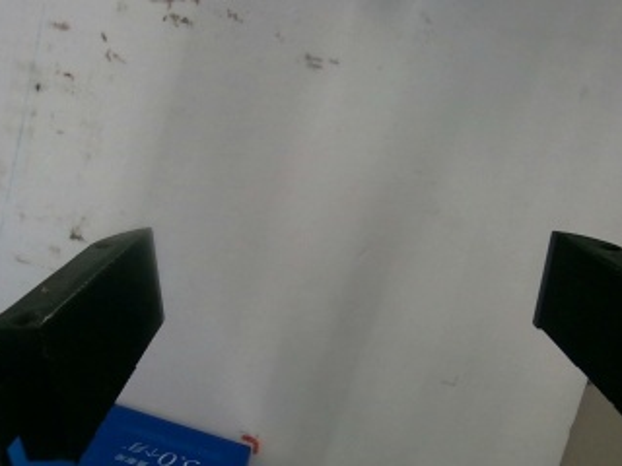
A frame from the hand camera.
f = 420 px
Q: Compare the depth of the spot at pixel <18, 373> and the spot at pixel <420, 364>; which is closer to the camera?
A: The spot at pixel <18, 373>
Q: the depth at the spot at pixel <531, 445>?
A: 0.202 meters
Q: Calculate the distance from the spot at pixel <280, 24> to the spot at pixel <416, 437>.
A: 0.209 meters
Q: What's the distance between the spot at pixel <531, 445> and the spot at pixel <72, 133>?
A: 0.271 meters
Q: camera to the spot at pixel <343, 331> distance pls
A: 0.204 meters
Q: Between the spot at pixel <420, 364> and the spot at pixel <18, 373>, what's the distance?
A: 0.176 meters
